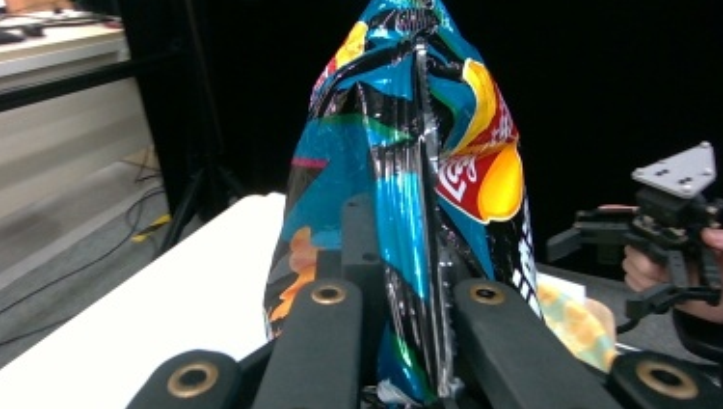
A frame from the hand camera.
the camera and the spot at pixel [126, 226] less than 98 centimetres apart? No
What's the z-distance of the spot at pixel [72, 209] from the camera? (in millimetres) About 1752 millimetres
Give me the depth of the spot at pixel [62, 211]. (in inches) About 67.9 inches
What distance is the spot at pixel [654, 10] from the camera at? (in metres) About 0.966 metres
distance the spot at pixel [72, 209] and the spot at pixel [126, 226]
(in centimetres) About 29.2 centimetres
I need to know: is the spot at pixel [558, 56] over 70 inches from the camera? No
